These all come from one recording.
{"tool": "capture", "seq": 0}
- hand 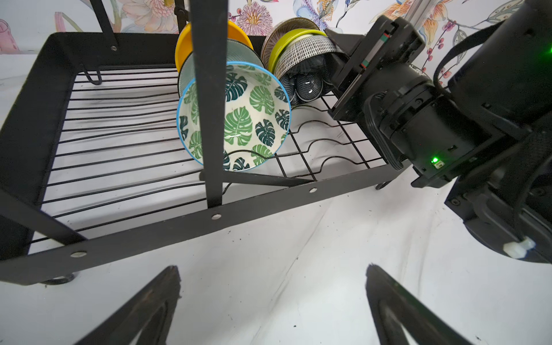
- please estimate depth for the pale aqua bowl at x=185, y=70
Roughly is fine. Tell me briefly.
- Its depth is about 8 inches.
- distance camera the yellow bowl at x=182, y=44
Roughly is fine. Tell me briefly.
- 10 inches or so.
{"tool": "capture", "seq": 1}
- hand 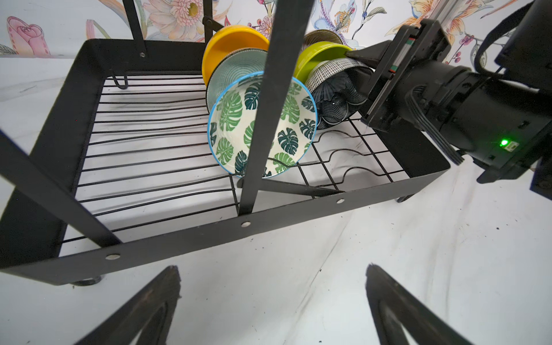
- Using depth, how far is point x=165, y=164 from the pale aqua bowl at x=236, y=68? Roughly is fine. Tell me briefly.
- ~6 inches
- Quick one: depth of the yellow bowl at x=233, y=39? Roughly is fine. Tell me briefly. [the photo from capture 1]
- I'd estimate 10 inches.
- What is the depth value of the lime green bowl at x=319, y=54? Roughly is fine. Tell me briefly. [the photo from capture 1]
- Its depth is about 11 inches.
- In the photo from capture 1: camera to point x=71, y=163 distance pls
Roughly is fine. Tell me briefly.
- 8 inches or so.
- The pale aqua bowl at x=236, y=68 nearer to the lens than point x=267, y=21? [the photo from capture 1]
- Yep
